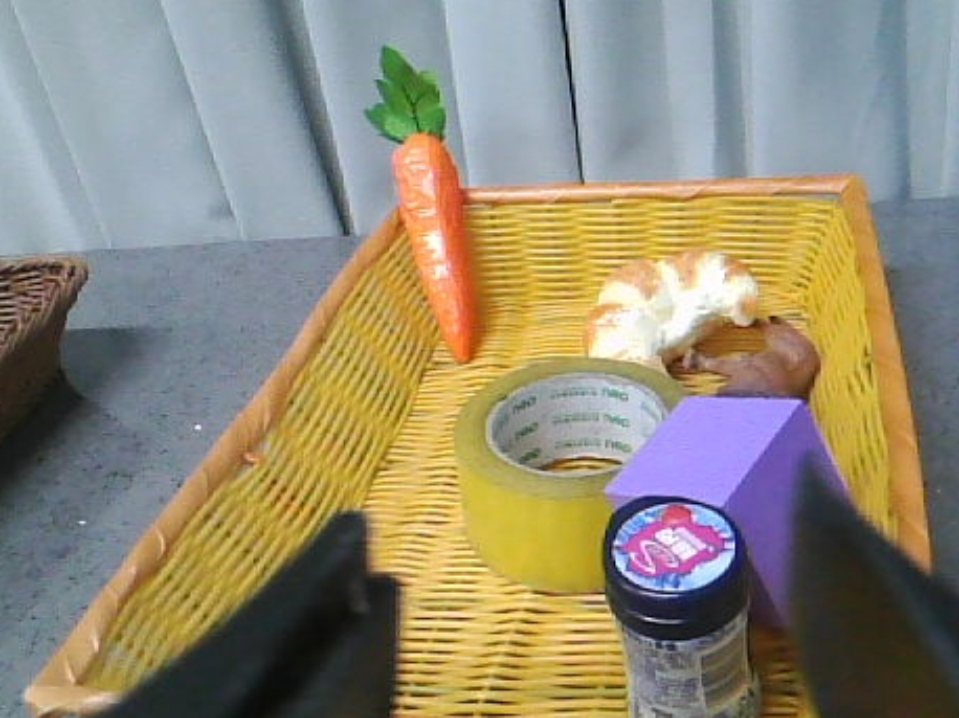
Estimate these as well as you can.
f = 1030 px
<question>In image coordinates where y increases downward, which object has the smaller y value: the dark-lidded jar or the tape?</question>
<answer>the tape</answer>
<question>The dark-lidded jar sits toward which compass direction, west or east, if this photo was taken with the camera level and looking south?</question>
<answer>west</answer>
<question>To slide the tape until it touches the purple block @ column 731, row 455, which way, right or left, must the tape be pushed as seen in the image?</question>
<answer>right</answer>
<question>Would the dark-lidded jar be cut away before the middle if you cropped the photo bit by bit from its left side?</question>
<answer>no</answer>
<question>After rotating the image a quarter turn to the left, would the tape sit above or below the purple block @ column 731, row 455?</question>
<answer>below</answer>
